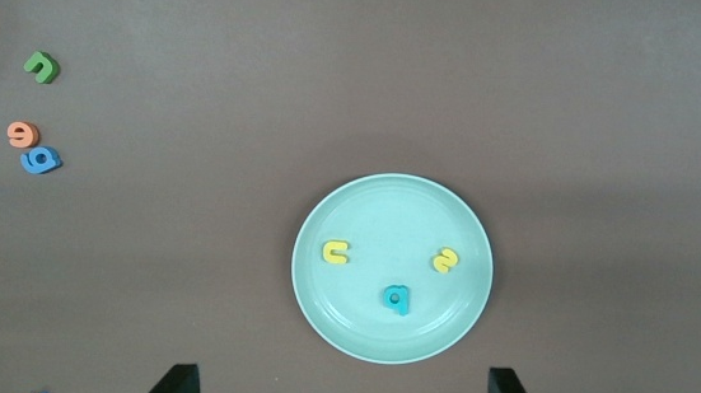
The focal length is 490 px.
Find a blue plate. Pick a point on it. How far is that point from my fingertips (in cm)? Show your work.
Where the fingertips would meet: at (348, 378), depth ≈ 16.4 cm
Blue plate: at (393, 263), depth ≈ 50.7 cm
Ahead = object depth − fingertip depth = 50.7 − 16.4 = 34.3 cm
Right of the fingertips ≈ 2.4 cm
Down from the fingertips ≈ 0.7 cm
Total distance = √(ahead² + right² + down²) = √(34.3² + 2.4² + 0.7²) = 34.4 cm
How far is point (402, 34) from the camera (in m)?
0.466
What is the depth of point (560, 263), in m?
0.507
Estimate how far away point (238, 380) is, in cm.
54.4
